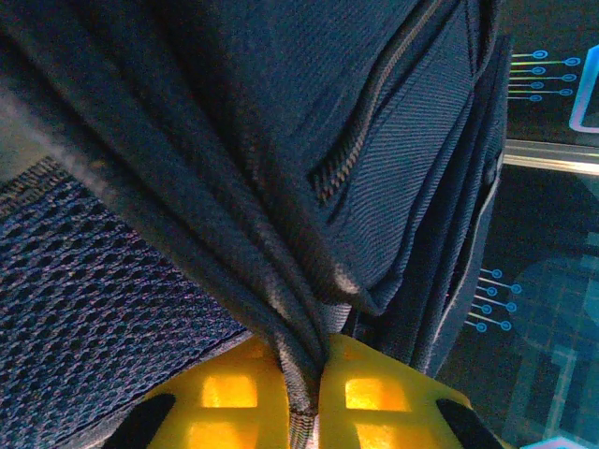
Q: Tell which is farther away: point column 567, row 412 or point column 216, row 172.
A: point column 567, row 412
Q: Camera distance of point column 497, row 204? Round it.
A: 76 cm
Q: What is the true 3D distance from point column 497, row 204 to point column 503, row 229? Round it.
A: 6 cm
